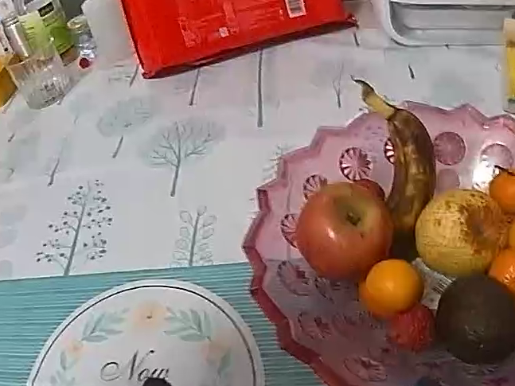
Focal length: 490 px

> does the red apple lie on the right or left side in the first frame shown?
right
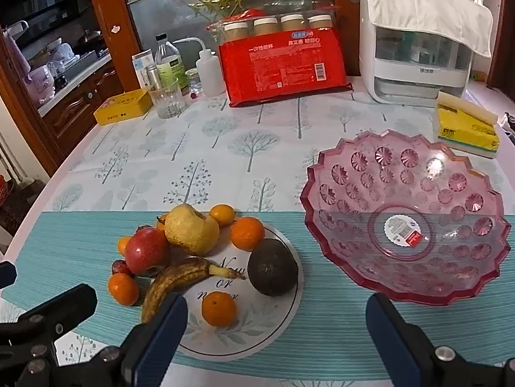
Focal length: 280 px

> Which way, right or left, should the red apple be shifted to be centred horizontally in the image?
right
